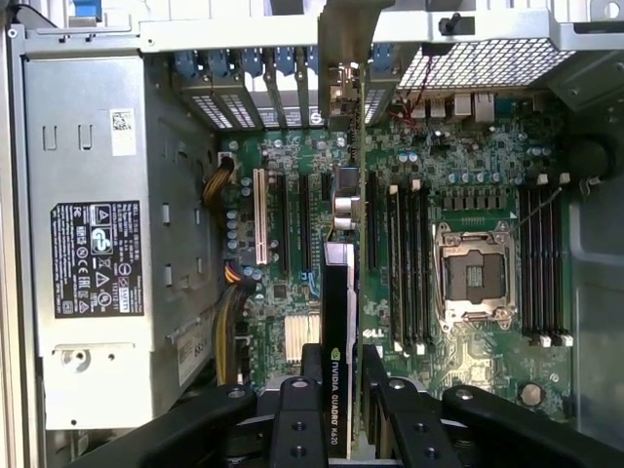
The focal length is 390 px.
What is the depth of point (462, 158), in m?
0.355
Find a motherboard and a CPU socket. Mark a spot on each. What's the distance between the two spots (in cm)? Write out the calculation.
Motherboard: pixel (466, 214), depth ≈ 35.7 cm
CPU socket: pixel (475, 262), depth ≈ 35.6 cm
Offset in the image plane ≈ 4.5 cm
Depth offset = 35.7 − 35.6 = 0.1 cm
Total distance = √(offset in the image plane² + depth offset²) = √(4.5² + 0.1²) = 4.5 cm
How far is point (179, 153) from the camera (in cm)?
26.5
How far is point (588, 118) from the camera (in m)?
0.323
